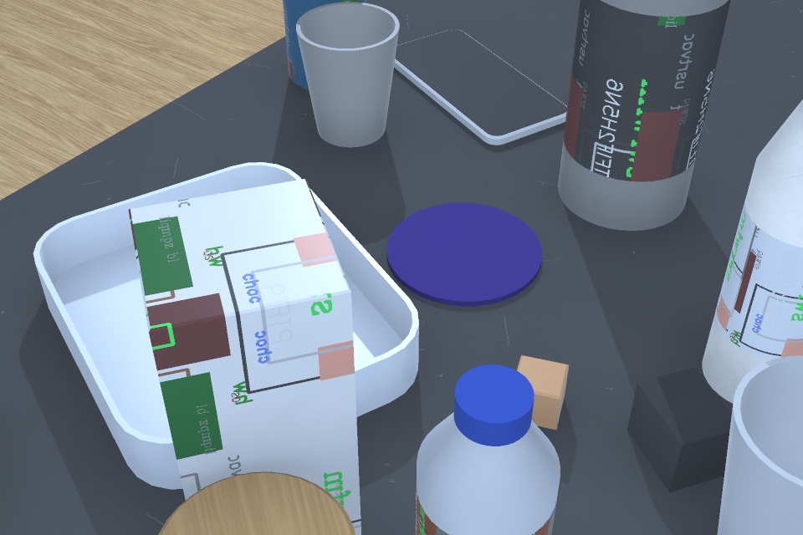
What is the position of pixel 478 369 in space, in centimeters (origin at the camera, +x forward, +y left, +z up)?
(40.2, -3.0, -3.9)

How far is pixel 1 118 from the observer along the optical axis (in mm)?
2123

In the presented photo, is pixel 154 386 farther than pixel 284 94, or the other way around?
pixel 284 94

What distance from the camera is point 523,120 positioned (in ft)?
2.55

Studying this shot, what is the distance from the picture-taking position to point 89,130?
2.09 meters

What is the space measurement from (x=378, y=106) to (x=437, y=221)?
4.36 inches

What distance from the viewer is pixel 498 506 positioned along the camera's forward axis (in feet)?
1.30

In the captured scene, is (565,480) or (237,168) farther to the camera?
(237,168)

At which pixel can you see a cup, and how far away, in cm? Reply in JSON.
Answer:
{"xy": [349, 73], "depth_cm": 71.6}

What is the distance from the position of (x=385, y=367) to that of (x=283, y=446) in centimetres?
15.4

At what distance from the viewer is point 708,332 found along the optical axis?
61.6 centimetres

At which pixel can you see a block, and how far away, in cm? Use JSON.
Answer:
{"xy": [545, 389], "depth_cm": 54.6}

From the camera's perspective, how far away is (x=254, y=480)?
39.8 cm

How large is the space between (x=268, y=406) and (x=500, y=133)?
423 millimetres

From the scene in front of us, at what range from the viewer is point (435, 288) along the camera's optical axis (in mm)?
640

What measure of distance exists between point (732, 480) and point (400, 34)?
0.55 m

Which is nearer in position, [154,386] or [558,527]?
[558,527]

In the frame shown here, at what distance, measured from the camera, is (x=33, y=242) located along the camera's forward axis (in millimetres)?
681

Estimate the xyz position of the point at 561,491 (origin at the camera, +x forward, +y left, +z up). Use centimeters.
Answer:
(52.8, -8.1, -11.4)
